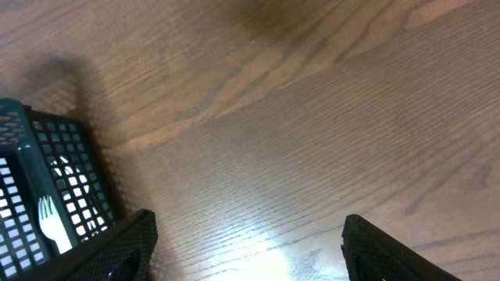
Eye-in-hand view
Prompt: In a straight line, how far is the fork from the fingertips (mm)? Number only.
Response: 324

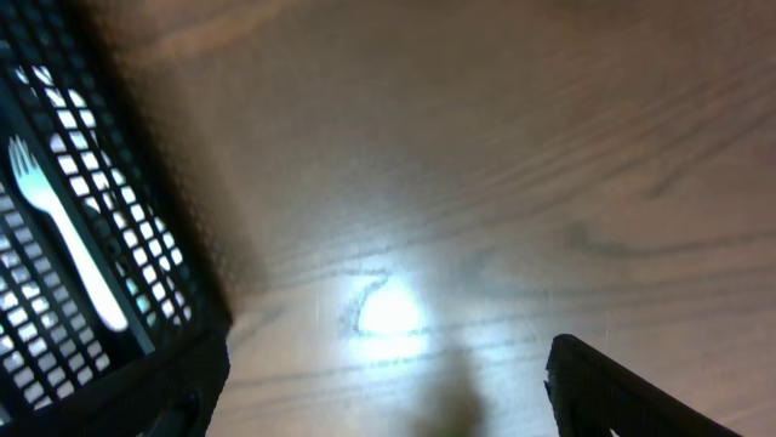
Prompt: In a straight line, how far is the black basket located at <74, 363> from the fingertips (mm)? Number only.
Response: 301

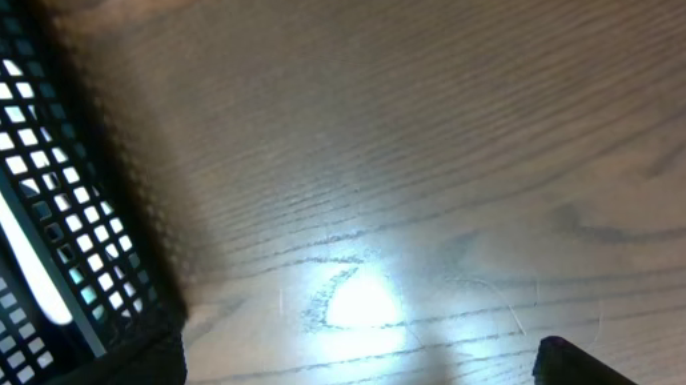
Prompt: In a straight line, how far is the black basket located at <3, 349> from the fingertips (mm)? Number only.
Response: 298

